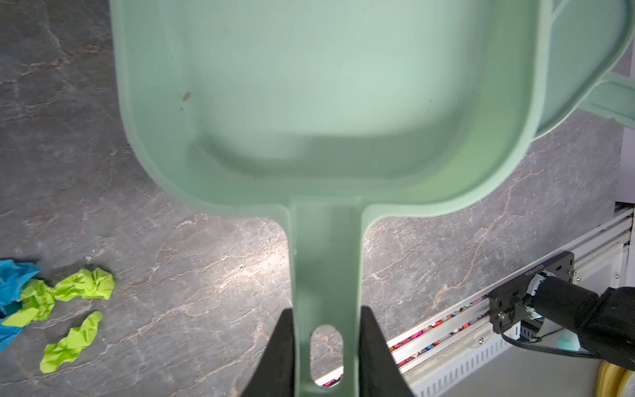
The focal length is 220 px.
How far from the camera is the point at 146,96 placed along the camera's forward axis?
3.20 inches

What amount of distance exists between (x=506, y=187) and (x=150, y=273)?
43.3 centimetres

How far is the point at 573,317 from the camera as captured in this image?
1.023 ft

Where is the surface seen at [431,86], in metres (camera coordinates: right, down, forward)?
(0.045, -0.042, 0.093)

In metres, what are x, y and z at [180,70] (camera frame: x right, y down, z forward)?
(-0.060, -0.049, 0.094)

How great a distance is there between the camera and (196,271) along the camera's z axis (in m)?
0.198

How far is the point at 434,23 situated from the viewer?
0.285ft

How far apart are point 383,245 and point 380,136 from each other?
0.187 meters

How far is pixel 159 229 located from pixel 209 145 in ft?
0.417

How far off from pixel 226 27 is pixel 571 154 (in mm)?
518

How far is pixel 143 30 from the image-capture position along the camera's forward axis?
8.1 cm

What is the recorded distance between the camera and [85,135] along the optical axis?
0.160m

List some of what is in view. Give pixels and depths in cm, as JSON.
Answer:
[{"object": "dustpan", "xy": [326, 103], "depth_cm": 9.7}]

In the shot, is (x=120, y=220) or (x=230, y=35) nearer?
(x=230, y=35)

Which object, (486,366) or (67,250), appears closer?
(67,250)

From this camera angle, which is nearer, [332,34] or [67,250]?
[332,34]

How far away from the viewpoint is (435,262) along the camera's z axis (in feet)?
0.964

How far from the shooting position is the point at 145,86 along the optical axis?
0.267 feet
